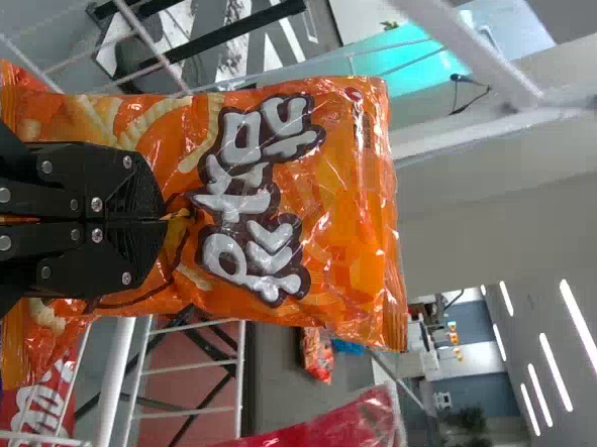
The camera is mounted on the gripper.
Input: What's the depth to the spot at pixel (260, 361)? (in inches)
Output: 34.5
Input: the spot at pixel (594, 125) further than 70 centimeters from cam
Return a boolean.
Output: true
